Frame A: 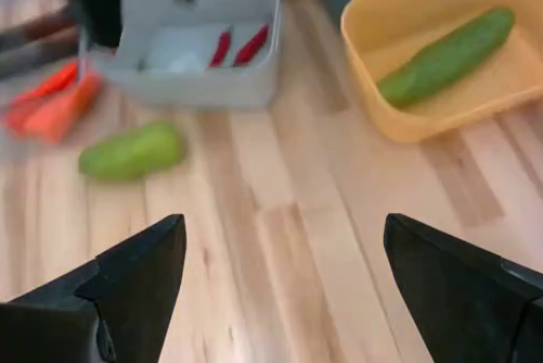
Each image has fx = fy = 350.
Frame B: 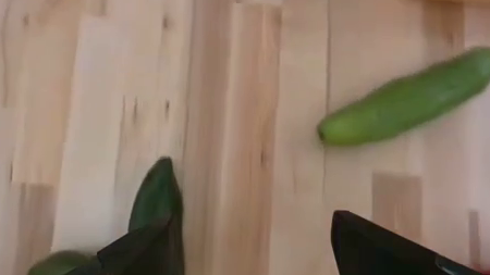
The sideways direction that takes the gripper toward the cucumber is right.
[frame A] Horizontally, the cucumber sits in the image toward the right.
